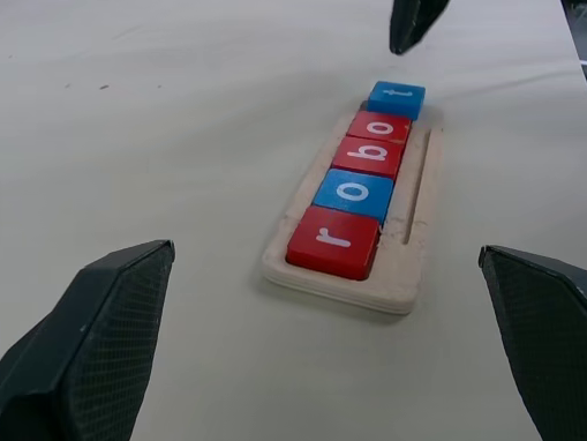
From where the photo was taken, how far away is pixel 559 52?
38.7cm

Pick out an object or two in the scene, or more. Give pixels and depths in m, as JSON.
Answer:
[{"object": "tray", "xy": [406, 240], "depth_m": 0.190}]

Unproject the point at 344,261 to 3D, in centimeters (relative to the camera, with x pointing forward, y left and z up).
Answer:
(17.3, -1.9, -1.6)

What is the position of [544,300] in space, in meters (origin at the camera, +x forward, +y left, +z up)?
(0.077, -0.043, -0.014)

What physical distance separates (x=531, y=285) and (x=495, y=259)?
15 millimetres

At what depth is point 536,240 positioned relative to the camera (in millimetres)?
197

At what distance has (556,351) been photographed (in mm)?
73

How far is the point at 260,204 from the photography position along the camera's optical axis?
21.9 cm

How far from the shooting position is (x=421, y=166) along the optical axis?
0.24 meters

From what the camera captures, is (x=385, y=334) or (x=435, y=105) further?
(x=435, y=105)

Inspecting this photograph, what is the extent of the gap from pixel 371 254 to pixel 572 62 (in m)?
0.31

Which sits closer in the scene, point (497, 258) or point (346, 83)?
point (497, 258)

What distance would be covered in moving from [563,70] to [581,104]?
61 mm

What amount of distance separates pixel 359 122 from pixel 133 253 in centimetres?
19.9

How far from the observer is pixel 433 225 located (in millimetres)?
205

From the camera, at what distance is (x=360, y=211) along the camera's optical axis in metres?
0.20

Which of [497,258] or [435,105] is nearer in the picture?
[497,258]

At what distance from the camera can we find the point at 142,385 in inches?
3.22
